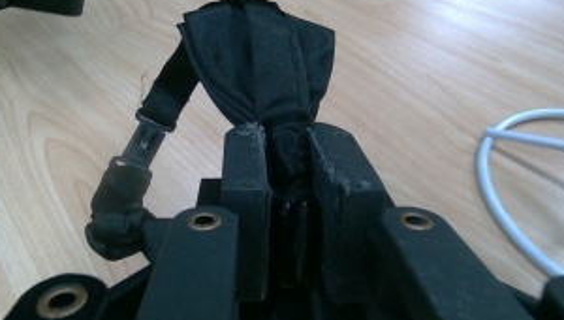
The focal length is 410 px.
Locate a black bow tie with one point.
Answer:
(258, 68)

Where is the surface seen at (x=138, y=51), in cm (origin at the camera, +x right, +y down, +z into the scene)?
(-10.5, -7.9, 28.6)

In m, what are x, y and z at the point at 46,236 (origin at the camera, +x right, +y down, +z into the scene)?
(-0.110, 0.035, 0.184)

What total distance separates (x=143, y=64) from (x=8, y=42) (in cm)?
11.0

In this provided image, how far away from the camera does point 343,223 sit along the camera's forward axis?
0.253ft

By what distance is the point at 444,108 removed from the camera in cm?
26.5

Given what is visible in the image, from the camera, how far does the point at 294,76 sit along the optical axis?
0.354 ft

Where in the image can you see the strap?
[138,145]

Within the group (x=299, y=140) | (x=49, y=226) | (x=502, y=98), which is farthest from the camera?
(x=502, y=98)

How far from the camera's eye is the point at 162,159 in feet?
0.72

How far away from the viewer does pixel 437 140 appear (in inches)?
9.64

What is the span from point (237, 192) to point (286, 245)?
20mm

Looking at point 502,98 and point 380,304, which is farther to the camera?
point 502,98

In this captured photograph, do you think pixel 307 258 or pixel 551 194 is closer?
pixel 307 258

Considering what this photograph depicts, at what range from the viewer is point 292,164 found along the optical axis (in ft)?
0.32

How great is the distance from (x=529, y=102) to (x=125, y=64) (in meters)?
0.27

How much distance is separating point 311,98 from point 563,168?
0.625ft

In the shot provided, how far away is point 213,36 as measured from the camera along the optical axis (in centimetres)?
10.8

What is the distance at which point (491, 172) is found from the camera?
0.755 feet
